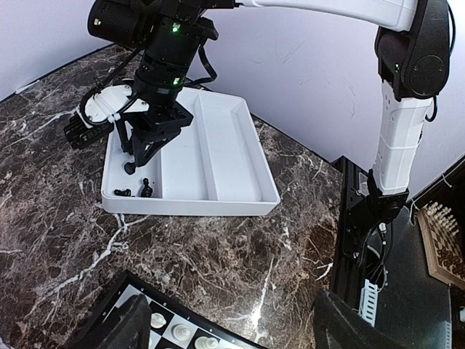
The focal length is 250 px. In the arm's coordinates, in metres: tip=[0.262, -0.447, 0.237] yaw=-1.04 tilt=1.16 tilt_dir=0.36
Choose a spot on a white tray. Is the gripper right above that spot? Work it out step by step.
White tray: pixel (212, 172)
Going straight down, the gripper lands at: (165, 334)
Offset right in the image ≈ 0.047 m
Offset up in the image ≈ 0.247 m
Image right, in the arm's axes = (cos(yaw), sin(yaw)) = (cos(-1.04), sin(-1.04)) = (0.506, -0.862)
Image up, in the arm's axes = (-sin(yaw), cos(yaw)) = (0.862, 0.506)
Move = offset right × image right + offset up × image up = 0.047 × (0.506, -0.862) + 0.247 × (0.862, 0.506) = (0.237, 0.084) m
Goal = tip + move = (0.262, -0.447) + (0.237, 0.084) = (0.499, -0.363) m
Length of the move = √(0.237² + 0.084²) = 0.251 m
Lined up (within 0.02 m)? 0.251 ≥ 0.02, so no
